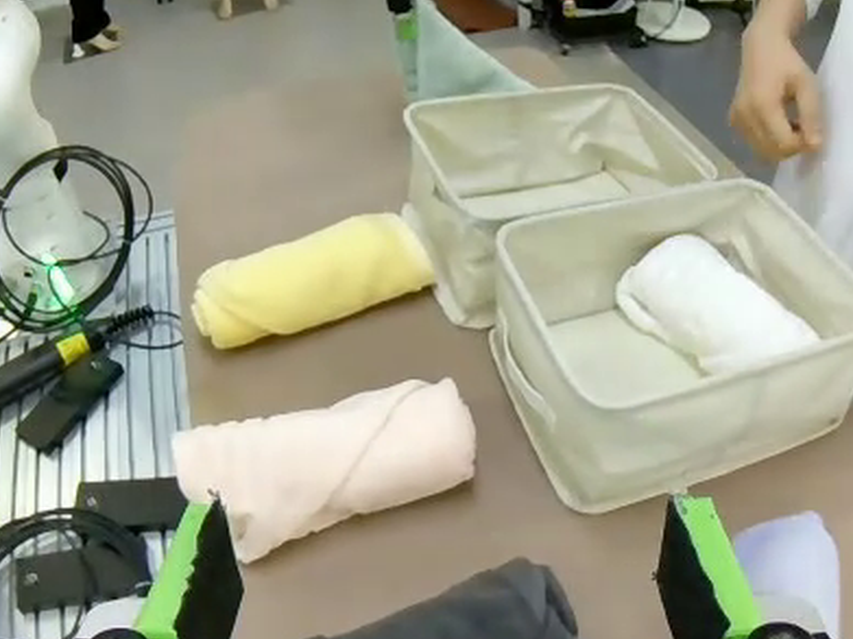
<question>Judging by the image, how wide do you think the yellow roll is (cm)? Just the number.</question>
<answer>8.4</answer>
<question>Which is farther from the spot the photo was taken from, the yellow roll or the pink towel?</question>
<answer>yellow roll</answer>
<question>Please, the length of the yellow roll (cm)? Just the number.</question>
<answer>22.8</answer>
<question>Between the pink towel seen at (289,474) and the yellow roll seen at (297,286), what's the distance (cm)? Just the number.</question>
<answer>21.7</answer>
